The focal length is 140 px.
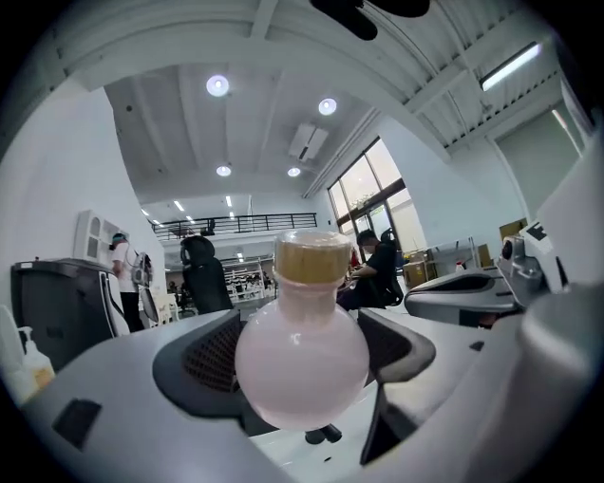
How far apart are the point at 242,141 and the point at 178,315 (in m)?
5.93

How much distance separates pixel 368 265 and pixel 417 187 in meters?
3.14

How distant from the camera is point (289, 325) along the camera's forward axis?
74 mm

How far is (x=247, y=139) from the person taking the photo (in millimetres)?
4419

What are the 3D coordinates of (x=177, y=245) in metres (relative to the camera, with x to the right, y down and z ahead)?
(-4.667, 0.144, 4.369)

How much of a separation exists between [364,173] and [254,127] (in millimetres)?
4190

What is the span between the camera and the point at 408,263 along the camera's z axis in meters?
2.92

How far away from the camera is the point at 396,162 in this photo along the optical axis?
3257mm

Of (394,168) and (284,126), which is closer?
(394,168)

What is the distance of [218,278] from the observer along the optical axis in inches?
27.07

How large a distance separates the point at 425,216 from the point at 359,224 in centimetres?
262.1

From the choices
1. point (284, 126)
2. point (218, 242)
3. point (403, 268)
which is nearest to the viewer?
point (403, 268)

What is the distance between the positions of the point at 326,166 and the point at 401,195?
10.134ft

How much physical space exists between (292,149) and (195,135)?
3.53m

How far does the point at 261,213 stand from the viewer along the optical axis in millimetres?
6383

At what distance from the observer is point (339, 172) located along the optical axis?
5735mm

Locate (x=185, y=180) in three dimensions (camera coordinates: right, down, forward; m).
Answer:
(-4.681, -2.459, 4.587)

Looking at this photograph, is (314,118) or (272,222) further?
(272,222)

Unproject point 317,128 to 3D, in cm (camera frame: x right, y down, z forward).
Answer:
(52.9, -377.3, 404.9)

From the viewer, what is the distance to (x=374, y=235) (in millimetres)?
1516

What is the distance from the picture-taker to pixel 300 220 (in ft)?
22.84

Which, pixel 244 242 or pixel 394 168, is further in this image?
pixel 244 242

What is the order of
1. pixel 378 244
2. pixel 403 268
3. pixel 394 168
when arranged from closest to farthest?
1. pixel 378 244
2. pixel 403 268
3. pixel 394 168
